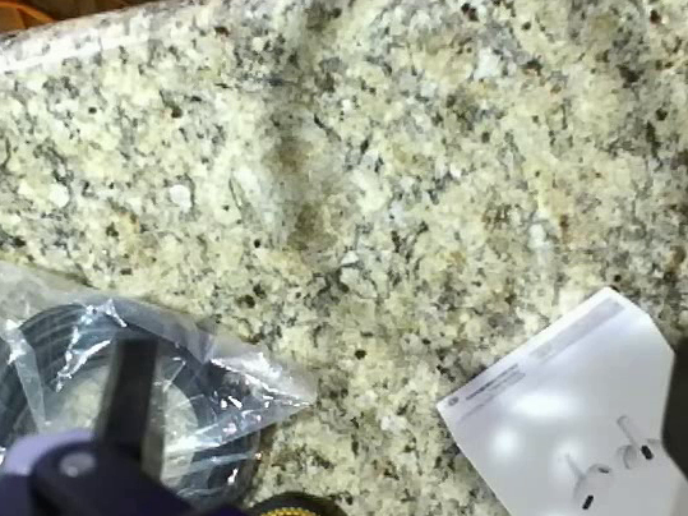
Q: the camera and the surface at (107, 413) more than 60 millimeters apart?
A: Yes.
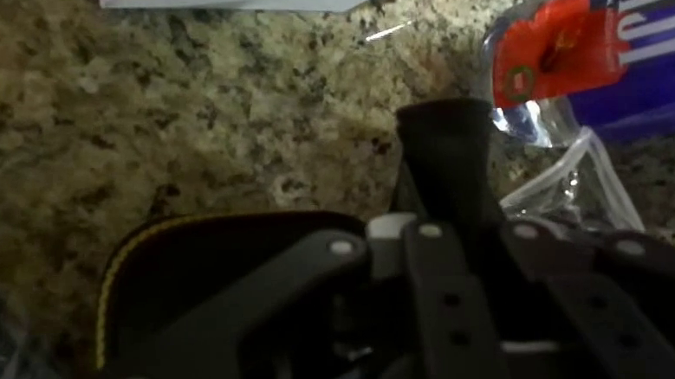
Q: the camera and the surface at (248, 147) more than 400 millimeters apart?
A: No.
